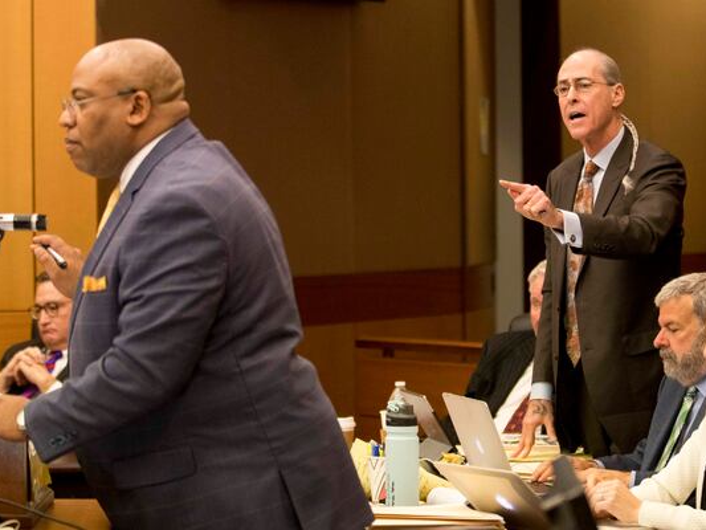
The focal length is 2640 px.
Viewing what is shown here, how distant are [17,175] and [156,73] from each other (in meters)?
6.45

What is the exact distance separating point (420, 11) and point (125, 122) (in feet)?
42.0

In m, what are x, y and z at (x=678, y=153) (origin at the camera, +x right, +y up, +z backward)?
(2.43, 0.83, -19.65)

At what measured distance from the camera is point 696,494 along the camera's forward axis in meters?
5.98

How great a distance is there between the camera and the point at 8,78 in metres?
10.6

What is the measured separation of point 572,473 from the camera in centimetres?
292

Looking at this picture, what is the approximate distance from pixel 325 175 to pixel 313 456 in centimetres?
1150

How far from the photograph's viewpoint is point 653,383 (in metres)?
7.40

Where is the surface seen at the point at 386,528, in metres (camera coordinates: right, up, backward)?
(0.06, -0.51, -5.11)

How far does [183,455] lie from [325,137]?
456 inches

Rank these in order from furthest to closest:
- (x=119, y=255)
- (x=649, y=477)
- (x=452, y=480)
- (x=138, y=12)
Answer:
(x=138, y=12) > (x=649, y=477) > (x=452, y=480) > (x=119, y=255)

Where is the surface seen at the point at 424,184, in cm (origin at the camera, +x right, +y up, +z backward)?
(47, 52, -1717)

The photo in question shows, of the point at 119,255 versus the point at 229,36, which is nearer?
the point at 119,255

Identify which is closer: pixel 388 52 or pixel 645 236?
pixel 645 236

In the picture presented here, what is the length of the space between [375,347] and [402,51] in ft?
11.4

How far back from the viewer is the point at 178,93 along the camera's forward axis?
170 inches

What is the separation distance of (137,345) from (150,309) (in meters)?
0.06

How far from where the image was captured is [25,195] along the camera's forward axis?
10.6m

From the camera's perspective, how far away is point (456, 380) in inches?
494

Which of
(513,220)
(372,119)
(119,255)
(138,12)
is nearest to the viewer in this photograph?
(119,255)

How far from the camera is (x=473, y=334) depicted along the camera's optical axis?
18.5m

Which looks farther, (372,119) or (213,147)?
(372,119)

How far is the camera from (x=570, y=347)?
7505mm
